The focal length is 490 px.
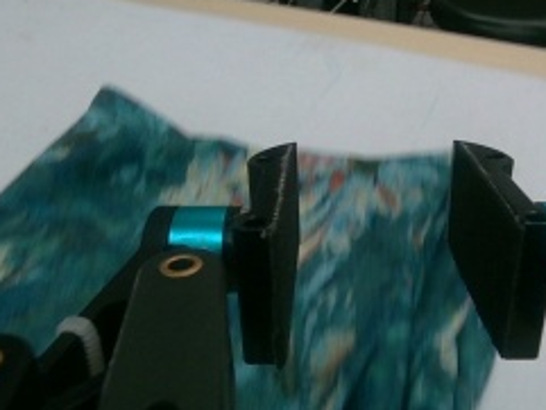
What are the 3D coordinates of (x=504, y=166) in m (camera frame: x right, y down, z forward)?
(0.045, -0.008, 0.092)

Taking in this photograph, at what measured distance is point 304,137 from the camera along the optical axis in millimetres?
297

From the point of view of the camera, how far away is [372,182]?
0.818 ft

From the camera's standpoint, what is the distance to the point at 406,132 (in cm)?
29.1

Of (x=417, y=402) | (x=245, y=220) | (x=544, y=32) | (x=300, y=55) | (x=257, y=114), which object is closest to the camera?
(x=245, y=220)

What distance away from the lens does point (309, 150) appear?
0.947 ft

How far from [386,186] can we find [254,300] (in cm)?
17.7

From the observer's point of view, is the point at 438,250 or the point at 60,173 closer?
the point at 438,250

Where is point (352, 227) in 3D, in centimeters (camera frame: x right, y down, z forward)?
(3.7, 1.0, 22.7)

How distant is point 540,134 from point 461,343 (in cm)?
15.9

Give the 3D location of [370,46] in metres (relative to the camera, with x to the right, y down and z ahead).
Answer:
(0.075, -0.122, 0.370)

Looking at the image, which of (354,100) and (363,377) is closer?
(363,377)

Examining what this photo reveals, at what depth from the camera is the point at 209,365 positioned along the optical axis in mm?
55

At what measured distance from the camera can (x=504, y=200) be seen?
7.9 centimetres

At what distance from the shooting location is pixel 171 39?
0.408 meters

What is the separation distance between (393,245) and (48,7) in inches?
16.69

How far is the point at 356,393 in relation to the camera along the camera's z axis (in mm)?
175

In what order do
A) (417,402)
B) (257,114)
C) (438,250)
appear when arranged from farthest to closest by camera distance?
(257,114) → (438,250) → (417,402)

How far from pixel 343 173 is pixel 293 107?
82mm

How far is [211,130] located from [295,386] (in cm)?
17.9

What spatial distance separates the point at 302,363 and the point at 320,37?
0.280 m

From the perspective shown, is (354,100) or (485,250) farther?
(354,100)

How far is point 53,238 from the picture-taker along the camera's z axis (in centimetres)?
25.2
